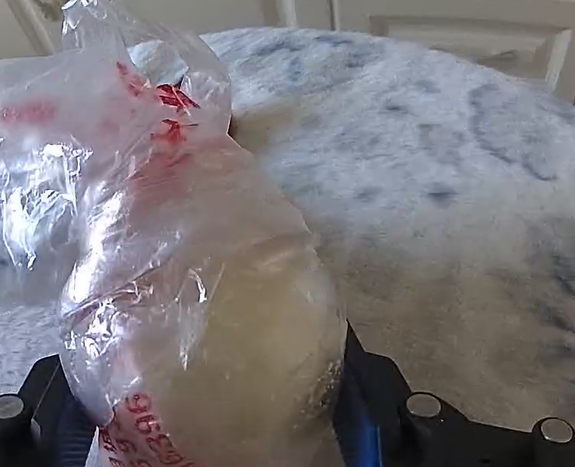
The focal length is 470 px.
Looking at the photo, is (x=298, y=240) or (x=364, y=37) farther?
(x=364, y=37)

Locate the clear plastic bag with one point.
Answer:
(143, 227)

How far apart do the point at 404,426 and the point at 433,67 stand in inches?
5.87

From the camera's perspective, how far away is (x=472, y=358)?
0.121 m

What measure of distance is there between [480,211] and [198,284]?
0.100 metres

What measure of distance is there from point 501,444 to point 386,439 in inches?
0.94

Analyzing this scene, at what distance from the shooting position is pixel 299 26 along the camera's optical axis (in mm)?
604

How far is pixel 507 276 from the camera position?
132 mm

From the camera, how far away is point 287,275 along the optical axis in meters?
0.092

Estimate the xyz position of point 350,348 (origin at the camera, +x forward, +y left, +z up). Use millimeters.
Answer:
(104, -15, -26)

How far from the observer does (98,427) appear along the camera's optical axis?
86mm

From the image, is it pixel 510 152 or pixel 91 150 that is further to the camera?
pixel 510 152

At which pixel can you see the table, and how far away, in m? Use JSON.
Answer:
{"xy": [563, 303], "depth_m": 0.124}

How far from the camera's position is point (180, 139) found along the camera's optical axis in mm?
101

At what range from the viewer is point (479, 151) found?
157 millimetres

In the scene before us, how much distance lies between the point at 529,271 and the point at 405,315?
42mm

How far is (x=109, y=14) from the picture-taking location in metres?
0.117

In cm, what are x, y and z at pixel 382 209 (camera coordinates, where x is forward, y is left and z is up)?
(14.9, -3.1, 0.7)

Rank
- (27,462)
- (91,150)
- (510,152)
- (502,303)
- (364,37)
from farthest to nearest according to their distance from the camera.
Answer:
1. (364,37)
2. (510,152)
3. (502,303)
4. (91,150)
5. (27,462)
